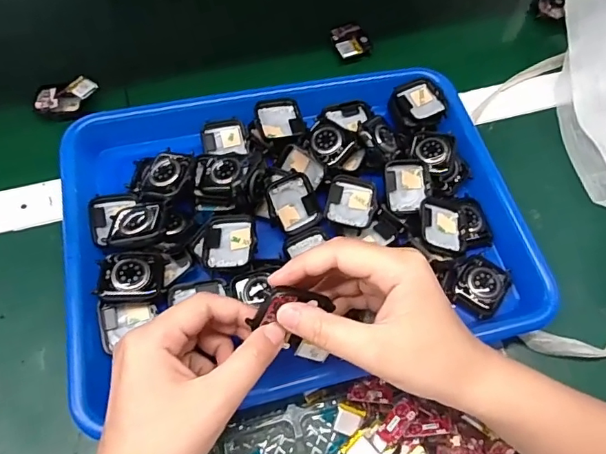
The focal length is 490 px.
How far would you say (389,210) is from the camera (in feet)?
1.218

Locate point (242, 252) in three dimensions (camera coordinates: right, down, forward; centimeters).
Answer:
(-4.2, 1.8, 34.9)

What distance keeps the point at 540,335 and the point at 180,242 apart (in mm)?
268

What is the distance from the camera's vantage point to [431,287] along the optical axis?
0.261 meters

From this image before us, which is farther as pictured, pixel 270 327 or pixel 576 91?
pixel 576 91

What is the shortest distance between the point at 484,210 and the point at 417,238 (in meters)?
0.073

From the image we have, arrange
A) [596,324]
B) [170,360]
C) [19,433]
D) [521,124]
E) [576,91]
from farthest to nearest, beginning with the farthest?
[521,124] → [576,91] → [596,324] → [19,433] → [170,360]

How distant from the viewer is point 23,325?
1.179 feet

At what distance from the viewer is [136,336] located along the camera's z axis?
25.3 cm

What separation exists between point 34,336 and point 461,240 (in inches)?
12.49

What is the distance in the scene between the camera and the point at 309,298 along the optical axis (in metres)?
0.281

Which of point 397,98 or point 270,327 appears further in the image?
point 397,98

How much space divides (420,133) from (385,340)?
0.672 feet

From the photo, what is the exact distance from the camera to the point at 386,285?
0.858 ft

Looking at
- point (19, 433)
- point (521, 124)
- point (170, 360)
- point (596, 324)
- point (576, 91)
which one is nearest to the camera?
point (170, 360)

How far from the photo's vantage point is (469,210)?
37.6cm

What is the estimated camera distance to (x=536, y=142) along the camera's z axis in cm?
45.8

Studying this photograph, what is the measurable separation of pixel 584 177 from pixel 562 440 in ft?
0.845

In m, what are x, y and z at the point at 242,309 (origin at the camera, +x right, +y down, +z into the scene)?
(-0.035, 0.047, 0.286)

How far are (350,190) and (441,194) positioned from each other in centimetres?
7.4

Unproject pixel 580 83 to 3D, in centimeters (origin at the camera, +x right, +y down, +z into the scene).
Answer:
(23.9, -12.4, 41.8)

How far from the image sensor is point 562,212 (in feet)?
1.389

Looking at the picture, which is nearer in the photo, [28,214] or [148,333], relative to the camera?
[148,333]
